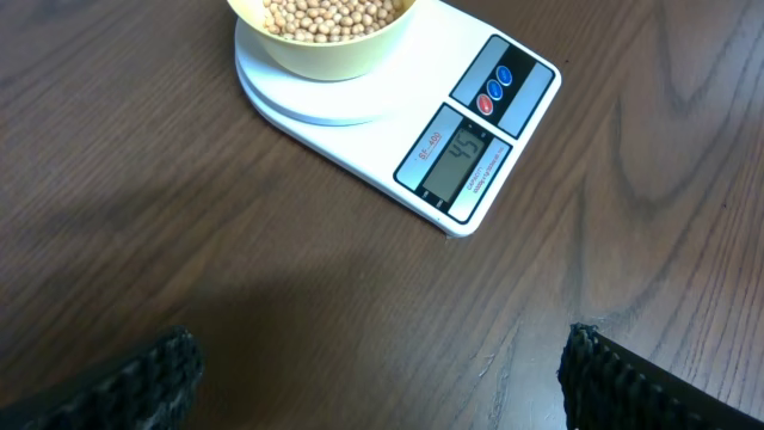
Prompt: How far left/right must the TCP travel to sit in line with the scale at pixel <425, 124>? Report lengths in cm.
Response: 3 cm right

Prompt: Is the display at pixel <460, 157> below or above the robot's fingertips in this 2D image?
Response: above

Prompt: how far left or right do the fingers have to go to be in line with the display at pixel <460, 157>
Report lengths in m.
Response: 0.05 m right

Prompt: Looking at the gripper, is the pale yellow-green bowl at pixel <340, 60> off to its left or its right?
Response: left

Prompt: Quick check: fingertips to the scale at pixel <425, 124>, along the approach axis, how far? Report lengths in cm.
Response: 18 cm

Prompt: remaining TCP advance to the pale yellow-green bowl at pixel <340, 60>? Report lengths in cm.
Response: 16 cm

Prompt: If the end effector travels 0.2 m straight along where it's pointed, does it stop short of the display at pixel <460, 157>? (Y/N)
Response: N

